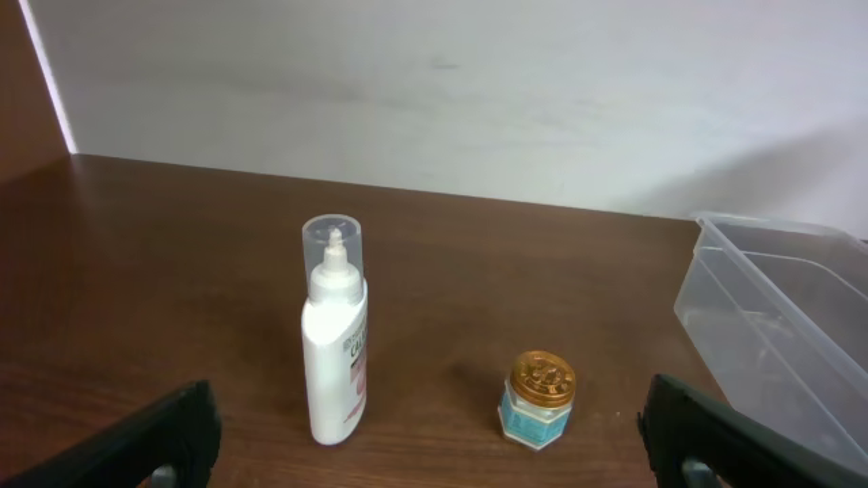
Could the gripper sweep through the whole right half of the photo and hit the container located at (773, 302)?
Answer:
yes
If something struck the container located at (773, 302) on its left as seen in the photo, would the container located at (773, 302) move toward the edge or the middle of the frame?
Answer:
the edge
